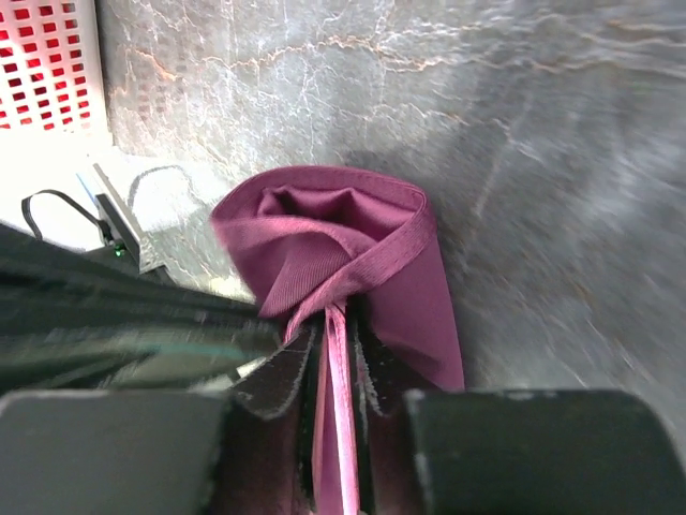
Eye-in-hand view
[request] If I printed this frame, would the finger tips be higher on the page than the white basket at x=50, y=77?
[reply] No.
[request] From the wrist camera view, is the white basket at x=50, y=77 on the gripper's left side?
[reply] yes
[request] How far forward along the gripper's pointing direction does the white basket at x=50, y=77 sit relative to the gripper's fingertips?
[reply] About 20 cm, forward only.
